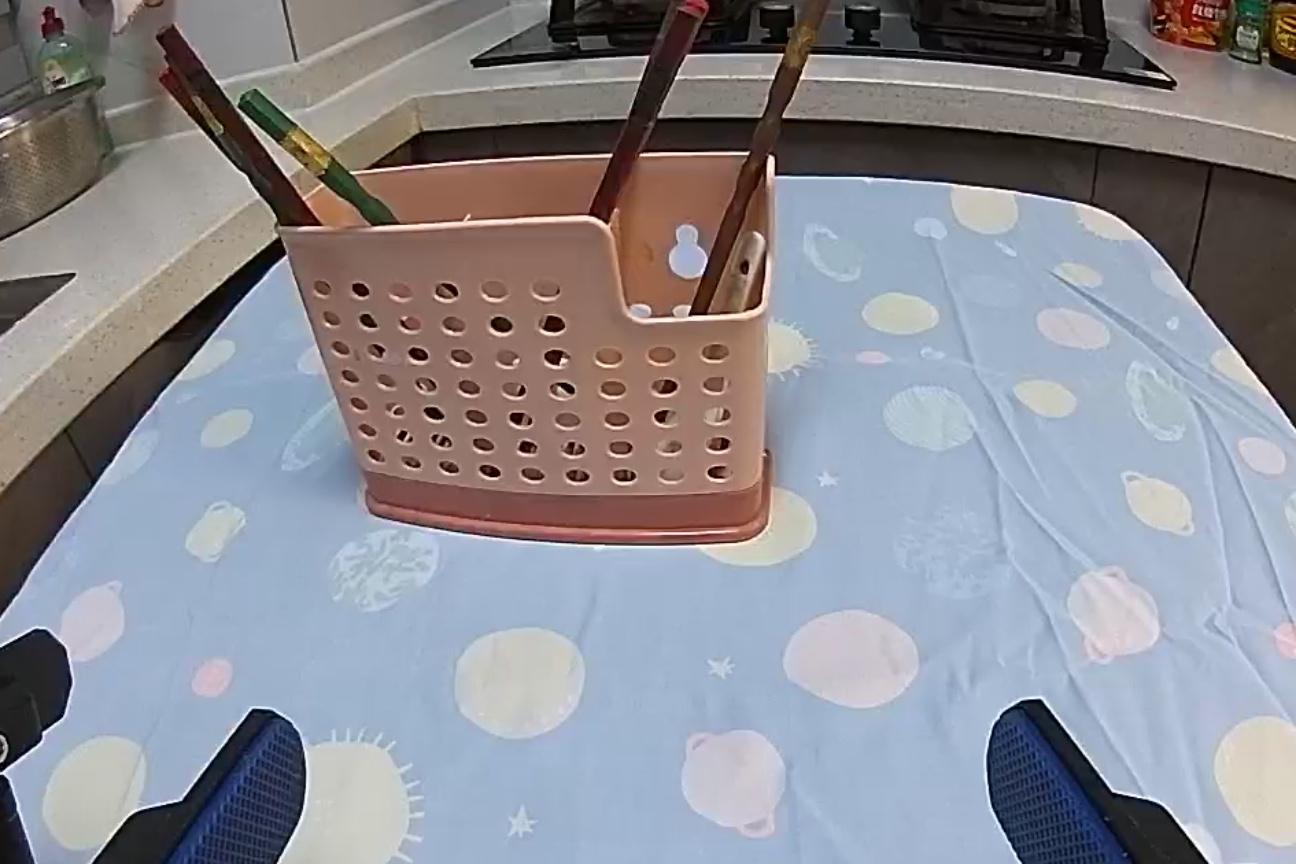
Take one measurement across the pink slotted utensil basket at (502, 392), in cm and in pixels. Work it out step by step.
Real size ≈ 15.9 cm
Edges: (528, 158), (528, 536)
Apparent size = 536 − 158 = 378 px
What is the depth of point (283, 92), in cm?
81.1
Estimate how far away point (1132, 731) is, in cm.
26.0
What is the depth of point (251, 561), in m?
0.36
